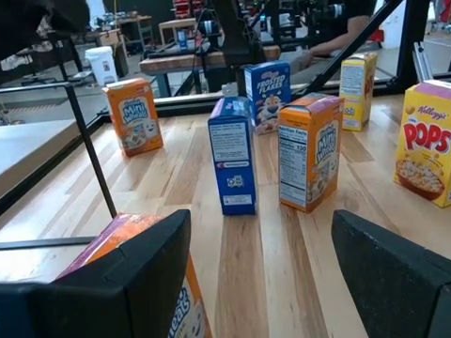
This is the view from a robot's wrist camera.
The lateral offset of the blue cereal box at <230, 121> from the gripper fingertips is 18 mm to the left.
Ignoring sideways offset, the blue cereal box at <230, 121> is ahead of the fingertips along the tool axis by 214 mm.
